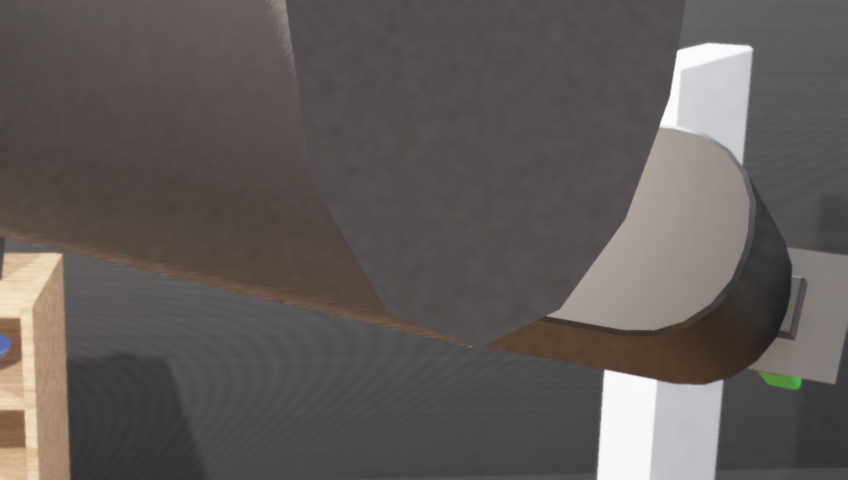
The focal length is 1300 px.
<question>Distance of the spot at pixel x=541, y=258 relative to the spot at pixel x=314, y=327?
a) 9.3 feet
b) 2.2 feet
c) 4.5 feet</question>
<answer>a</answer>
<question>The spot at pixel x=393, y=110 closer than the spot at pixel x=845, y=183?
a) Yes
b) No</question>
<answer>a</answer>
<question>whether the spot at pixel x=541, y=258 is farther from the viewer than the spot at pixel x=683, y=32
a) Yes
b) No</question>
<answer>b</answer>
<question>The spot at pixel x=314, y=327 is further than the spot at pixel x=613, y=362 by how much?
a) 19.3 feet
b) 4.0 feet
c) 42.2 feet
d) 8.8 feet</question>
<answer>d</answer>
